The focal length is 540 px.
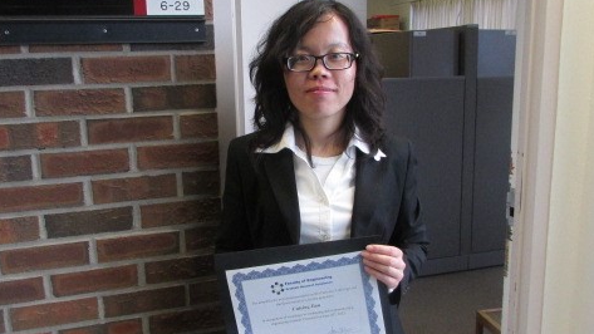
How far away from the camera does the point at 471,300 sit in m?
3.70

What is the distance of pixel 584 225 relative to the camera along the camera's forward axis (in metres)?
1.58

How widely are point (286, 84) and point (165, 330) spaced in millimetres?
633

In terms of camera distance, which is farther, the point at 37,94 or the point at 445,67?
the point at 445,67

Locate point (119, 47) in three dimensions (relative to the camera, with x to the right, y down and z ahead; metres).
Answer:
(-0.37, -0.25, 1.09)

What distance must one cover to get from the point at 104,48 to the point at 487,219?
3656 mm

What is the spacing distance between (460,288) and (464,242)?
0.39 meters

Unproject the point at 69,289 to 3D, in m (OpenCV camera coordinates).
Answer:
(-0.49, 0.26, 1.14)

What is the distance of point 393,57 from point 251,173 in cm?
337

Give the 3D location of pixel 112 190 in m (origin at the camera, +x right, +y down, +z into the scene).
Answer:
(-0.40, 0.05, 1.13)

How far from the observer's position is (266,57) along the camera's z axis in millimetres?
1091

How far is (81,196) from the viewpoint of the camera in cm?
111

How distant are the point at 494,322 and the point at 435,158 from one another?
177 centimetres

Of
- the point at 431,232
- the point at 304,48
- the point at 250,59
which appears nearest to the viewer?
the point at 304,48

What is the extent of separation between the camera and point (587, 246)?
158 centimetres

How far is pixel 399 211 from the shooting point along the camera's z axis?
1.20 m

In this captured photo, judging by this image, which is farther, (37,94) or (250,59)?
(250,59)

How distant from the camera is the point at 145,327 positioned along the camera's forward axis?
1.21 m

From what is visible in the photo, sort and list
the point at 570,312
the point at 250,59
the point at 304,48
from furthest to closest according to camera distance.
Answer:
the point at 570,312, the point at 250,59, the point at 304,48

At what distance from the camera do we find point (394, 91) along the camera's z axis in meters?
3.79

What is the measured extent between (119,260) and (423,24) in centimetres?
1101

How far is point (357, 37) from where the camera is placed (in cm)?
110

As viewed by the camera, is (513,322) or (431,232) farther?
(431,232)
